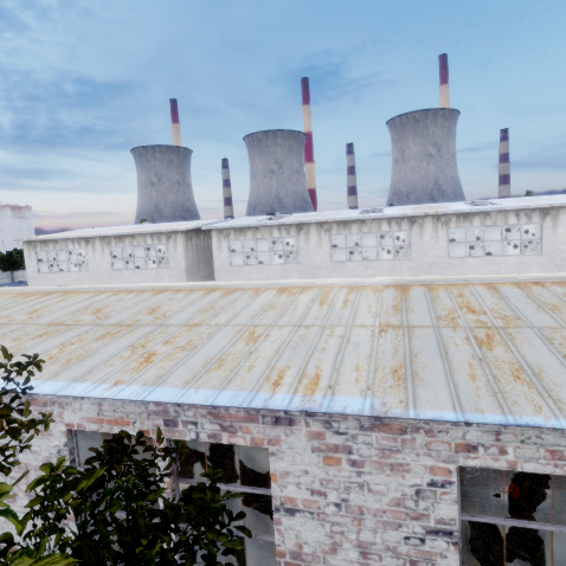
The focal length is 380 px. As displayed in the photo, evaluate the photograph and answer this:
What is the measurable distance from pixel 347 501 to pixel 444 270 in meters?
22.6

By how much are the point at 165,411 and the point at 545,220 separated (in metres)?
25.8

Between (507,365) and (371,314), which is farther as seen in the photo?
(371,314)

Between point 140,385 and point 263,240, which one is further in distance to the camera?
point 263,240

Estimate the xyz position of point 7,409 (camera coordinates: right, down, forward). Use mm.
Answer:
(-1893, 863, 2734)

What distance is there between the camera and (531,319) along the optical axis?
730 centimetres

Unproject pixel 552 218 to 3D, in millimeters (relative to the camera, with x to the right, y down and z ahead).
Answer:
(16970, -4077, 23030)

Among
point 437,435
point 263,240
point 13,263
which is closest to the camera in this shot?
point 437,435

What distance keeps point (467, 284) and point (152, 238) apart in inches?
1063

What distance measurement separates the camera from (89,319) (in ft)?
33.9

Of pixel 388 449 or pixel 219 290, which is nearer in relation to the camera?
pixel 388 449

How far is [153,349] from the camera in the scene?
308 inches

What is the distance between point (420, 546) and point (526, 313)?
488cm

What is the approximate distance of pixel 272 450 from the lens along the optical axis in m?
5.72

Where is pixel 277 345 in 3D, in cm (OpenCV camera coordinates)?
(-9, 119, 739)

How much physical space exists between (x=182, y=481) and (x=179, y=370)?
5.79 feet

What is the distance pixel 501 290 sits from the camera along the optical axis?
9.11 meters

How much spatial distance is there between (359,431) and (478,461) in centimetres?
153

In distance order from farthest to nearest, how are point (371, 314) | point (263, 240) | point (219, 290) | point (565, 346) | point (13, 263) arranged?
point (13, 263)
point (263, 240)
point (219, 290)
point (371, 314)
point (565, 346)

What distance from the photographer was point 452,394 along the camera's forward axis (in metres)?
5.16

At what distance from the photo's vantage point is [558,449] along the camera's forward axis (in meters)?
4.59

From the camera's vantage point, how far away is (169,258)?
3135cm

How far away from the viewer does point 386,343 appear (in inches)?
272
